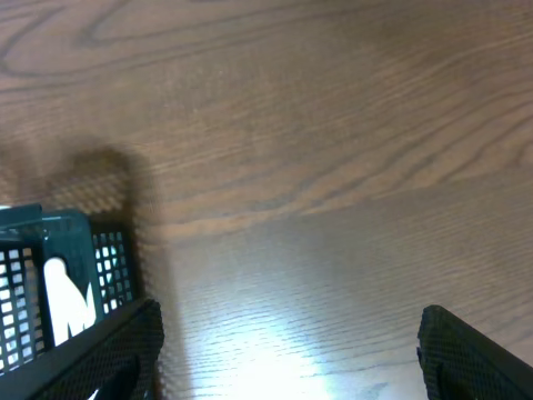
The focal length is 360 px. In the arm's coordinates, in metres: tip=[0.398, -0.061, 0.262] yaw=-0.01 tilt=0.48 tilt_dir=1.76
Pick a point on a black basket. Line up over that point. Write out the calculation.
Black basket: pixel (16, 327)
Going straight down, the gripper lands at: (317, 245)
Gap right in the image ~ -0.297 m
Gap up in the image ~ -0.083 m
Image right, in the arm's axes = (cos(yaw), sin(yaw)) = (cos(-0.01), sin(-0.01)) = (1.000, -0.010)
Image up, in the arm's axes = (-sin(yaw), cos(yaw)) = (0.010, 1.000)
Move = gap right * image right + gap up * image up = -0.297 * (1.000, -0.010) + (-0.083) * (0.010, 1.000) = (-0.298, -0.080) m
Target = tip + move = (0.398, -0.061) + (-0.298, -0.080) = (0.100, -0.141) m
Distance to move = sqrt((-0.298)**2 + (-0.080)**2) = 0.309 m
Lined up to begin with (within 0.02 m)? 0.309 >= 0.02, so no
